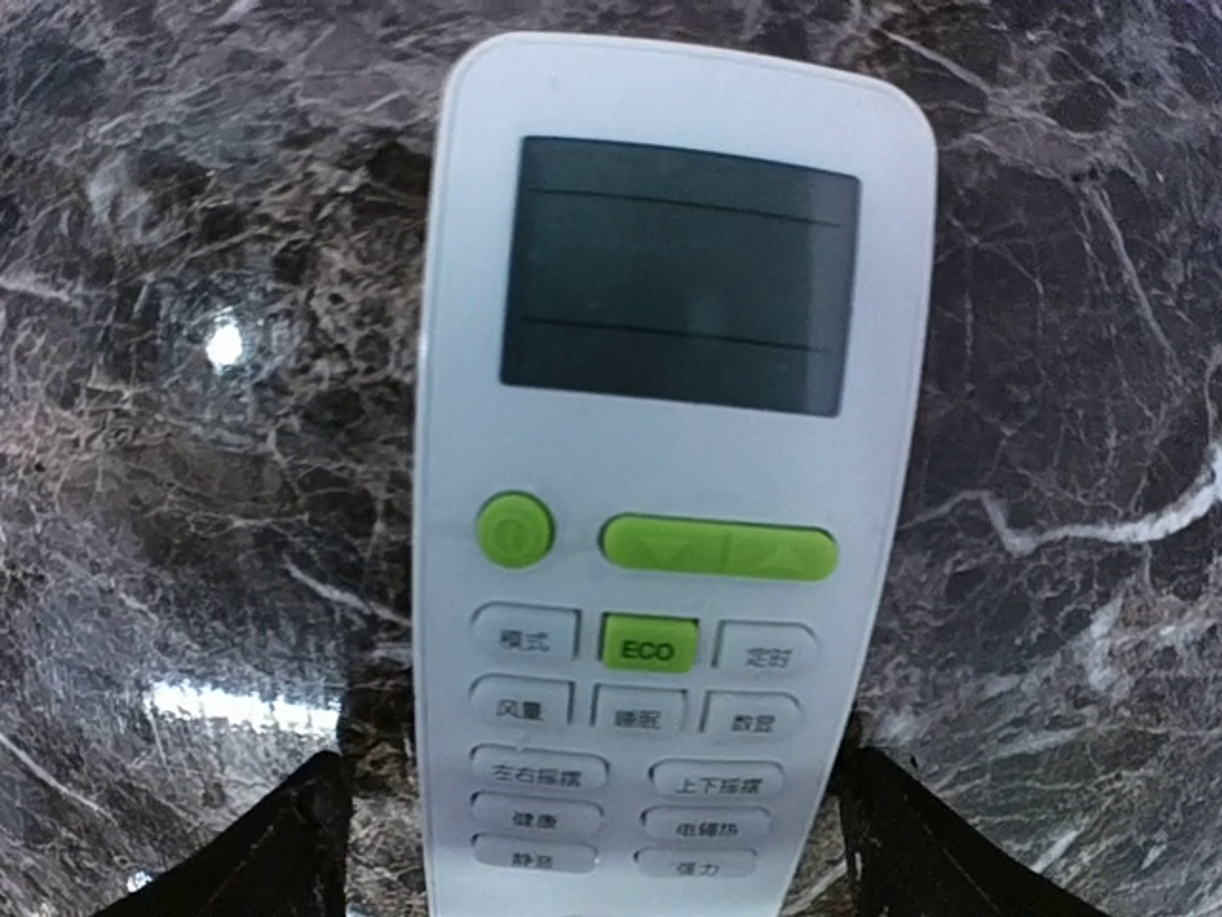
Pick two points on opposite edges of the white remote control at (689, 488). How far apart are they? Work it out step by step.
Actual size ≈ 5.5 cm
Edge pixels: (418, 469), (898, 503)
Apparent size = √((898 − 418)² + (503 − 469)²) = 481 px
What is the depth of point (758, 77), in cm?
6.1
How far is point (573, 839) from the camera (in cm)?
8.4
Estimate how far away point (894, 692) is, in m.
0.092
